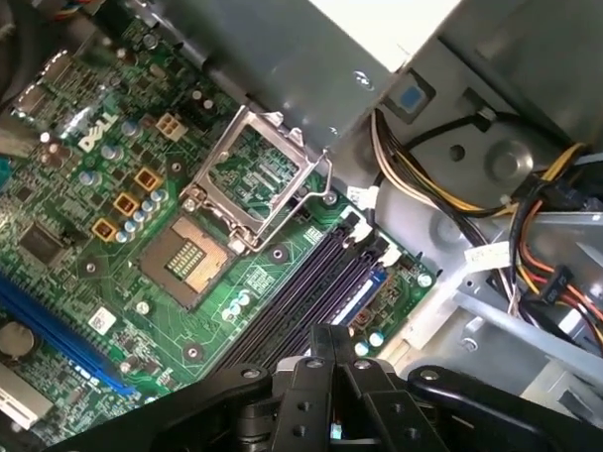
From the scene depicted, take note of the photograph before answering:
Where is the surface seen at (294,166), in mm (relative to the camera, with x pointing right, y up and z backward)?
(-4, 34, -222)

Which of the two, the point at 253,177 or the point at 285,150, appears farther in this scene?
the point at 253,177

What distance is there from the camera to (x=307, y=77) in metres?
0.124

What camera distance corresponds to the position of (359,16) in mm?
79

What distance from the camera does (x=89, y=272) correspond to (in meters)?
0.221

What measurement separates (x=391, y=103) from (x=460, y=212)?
7.5 cm

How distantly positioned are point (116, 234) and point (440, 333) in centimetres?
20.0

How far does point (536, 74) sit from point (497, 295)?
123mm

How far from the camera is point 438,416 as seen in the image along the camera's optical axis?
0.103 meters

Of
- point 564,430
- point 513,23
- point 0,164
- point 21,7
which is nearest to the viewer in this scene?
point 564,430

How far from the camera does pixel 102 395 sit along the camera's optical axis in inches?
8.81

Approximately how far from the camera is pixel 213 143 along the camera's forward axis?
220 millimetres

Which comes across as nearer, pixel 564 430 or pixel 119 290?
pixel 564 430

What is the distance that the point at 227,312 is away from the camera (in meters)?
0.224

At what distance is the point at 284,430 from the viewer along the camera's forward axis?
0.081 m

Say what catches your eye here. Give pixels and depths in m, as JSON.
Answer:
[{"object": "glossy green motherboard", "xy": [134, 246], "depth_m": 0.221}]

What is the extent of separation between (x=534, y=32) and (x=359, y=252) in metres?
0.133

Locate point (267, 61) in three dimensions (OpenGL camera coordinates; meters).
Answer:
(-0.012, 0.060, -0.142)
